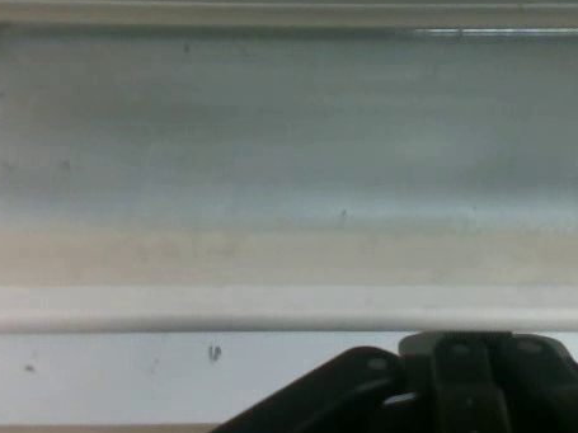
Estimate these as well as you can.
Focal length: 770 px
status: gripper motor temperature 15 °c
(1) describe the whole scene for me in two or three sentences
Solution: the view is mostly filled by a smooth, slightly shiny surface in grey, beige and white bands running side to side. there are a few small dark marks or scuffs on it, including some on the white strip near the bottom. part of a black gripper shows in the lower right.
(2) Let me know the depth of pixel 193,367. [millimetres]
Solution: About 323 millimetres
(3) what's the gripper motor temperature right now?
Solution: the gripper motor is at 15 °c.
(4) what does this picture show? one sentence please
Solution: a close-up of a smooth grey and white surface with horizontal bands, with part of a black gripper poking in at the bottom right.
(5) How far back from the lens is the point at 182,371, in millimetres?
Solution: About 323 millimetres
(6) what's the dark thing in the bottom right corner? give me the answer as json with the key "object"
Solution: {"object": "black robot gripper"}
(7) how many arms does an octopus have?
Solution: an octopus has eight arms.
